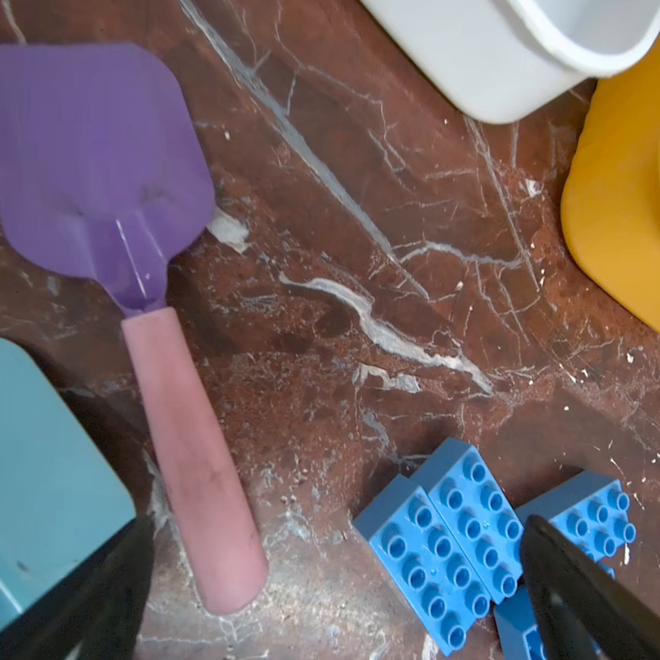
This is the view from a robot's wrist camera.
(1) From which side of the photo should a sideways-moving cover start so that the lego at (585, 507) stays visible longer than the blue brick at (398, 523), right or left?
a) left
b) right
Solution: a
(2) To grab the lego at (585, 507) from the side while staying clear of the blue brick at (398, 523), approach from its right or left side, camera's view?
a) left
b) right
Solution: b
